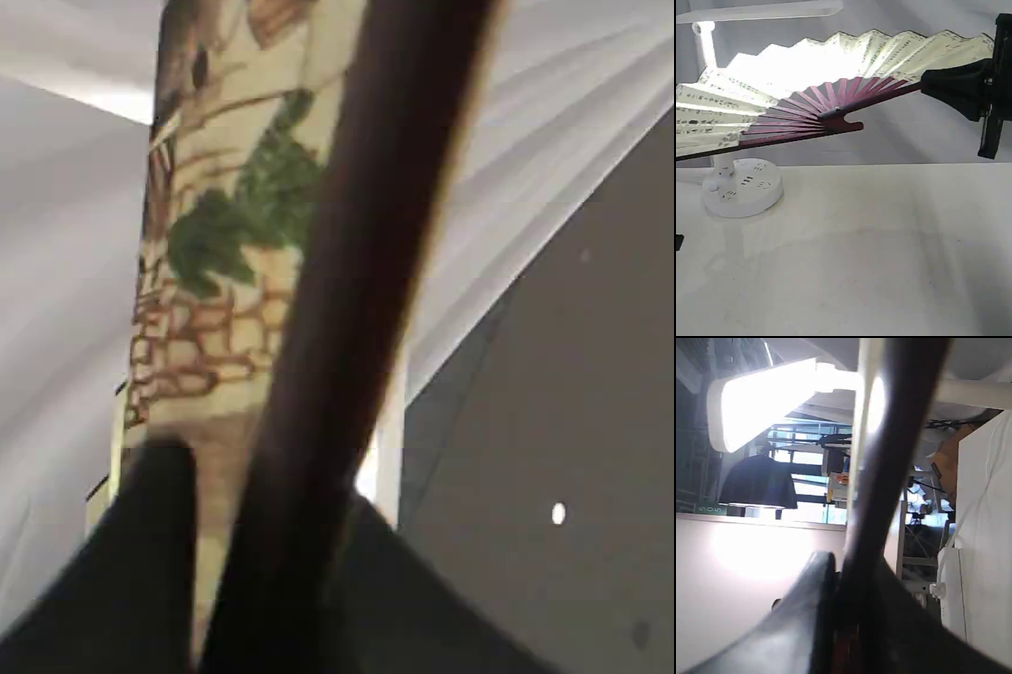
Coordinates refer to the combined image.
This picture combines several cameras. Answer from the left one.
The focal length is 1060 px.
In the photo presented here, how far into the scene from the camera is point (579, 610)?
3.652 meters

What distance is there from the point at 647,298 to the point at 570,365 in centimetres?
34.1

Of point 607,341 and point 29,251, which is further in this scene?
point 607,341

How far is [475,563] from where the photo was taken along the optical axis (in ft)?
12.845

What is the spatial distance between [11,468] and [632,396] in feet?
8.146

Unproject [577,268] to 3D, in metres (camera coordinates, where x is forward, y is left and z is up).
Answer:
(3.600, -0.779, 0.230)

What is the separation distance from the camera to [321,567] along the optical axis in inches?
3.60

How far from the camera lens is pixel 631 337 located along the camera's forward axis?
3.480 m

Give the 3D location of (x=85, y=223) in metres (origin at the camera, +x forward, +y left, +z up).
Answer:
(1.284, 0.309, 0.140)

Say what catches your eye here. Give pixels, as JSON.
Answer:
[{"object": "guard", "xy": [341, 253]}]

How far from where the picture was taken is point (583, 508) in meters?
3.618

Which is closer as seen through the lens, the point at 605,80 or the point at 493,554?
the point at 605,80

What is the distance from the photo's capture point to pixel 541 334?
3697 millimetres

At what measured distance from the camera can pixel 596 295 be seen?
3.557 metres

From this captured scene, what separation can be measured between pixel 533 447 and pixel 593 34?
8.273ft

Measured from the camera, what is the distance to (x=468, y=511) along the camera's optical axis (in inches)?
154.32

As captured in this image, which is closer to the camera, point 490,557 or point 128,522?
point 128,522

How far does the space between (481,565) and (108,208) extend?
2880 mm
